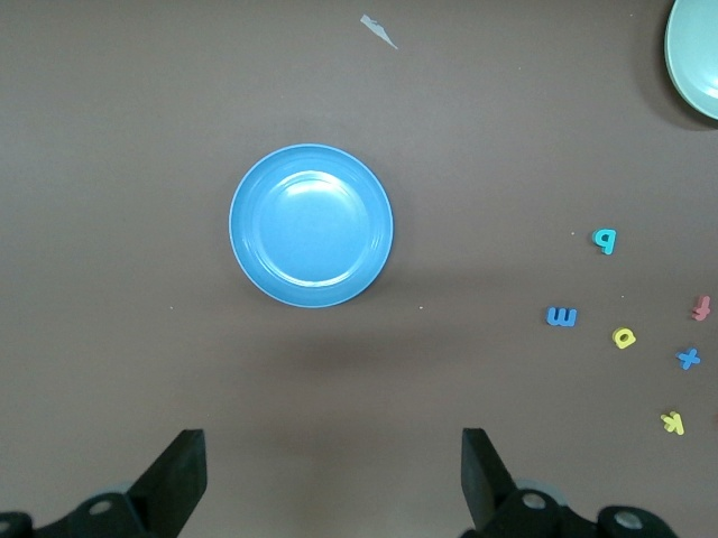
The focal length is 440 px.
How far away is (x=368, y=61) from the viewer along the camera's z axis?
1.679 ft

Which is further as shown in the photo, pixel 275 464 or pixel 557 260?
pixel 275 464

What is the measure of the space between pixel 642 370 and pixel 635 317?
2.99 inches

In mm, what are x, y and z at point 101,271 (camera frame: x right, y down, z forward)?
(-337, -3, 557)

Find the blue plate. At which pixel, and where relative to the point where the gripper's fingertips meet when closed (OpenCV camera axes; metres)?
[310, 224], offset (-0.055, -0.124, 0.377)

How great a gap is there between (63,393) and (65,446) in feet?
0.260

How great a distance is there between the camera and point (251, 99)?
1.704 feet

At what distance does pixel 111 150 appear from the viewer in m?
0.530

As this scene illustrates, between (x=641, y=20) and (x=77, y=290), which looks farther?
(x=77, y=290)

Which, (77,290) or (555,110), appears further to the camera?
(77,290)

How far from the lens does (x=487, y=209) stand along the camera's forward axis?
1.781 feet

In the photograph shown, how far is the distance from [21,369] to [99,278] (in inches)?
6.78

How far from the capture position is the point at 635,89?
516mm

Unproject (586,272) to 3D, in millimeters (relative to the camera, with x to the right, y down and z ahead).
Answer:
(288, -1, 557)

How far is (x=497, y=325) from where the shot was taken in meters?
0.570

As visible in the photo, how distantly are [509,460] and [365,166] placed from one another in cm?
44.7

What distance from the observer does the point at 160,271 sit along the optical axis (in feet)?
1.828

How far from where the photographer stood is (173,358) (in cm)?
57.8
